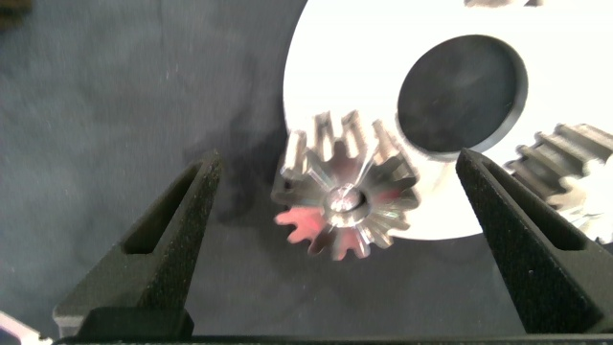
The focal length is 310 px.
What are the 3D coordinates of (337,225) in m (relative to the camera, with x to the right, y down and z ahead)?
(0.009, 0.018, 0.106)

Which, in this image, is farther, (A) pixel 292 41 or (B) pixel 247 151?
(B) pixel 247 151

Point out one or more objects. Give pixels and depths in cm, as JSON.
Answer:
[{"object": "white plate", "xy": [336, 76], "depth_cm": 12.0}, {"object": "larger gear", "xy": [350, 196], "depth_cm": 10.4}]

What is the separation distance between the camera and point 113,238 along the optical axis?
166mm

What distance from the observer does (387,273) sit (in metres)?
0.176

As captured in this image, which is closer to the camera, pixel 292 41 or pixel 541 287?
pixel 541 287

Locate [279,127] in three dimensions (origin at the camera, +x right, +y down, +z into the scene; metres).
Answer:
(-0.013, -0.019, 0.133)

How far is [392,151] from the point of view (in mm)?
96

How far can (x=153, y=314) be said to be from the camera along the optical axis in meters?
0.060

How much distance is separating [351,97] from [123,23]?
90 mm

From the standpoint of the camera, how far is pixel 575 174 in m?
0.104

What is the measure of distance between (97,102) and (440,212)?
0.160 meters

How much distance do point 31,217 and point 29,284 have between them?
56 mm

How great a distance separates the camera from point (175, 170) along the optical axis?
0.144 m

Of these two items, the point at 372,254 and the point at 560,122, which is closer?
the point at 560,122

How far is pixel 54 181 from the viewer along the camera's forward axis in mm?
149

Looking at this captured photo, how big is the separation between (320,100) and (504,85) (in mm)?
74

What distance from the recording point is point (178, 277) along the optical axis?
0.084m
